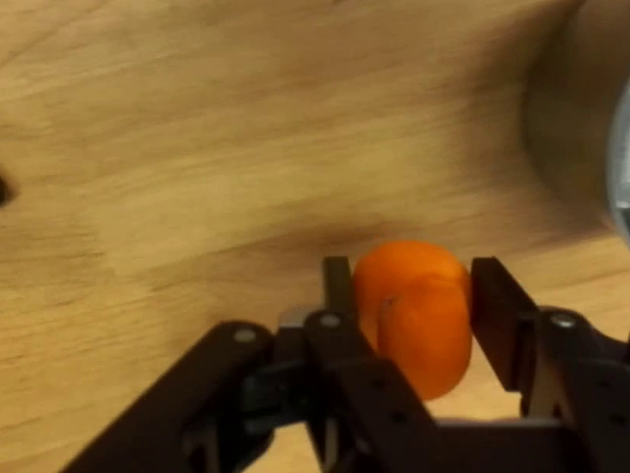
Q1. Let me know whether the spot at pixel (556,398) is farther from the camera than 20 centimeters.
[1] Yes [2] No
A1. 2

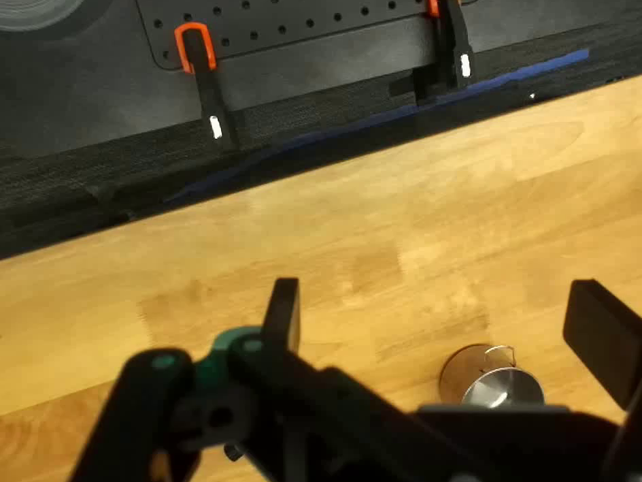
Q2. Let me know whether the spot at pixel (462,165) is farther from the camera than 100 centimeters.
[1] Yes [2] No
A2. 2

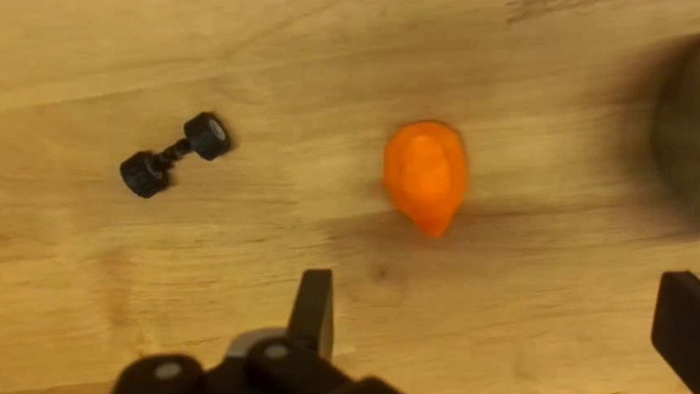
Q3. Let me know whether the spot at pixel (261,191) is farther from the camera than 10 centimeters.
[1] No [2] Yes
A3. 2

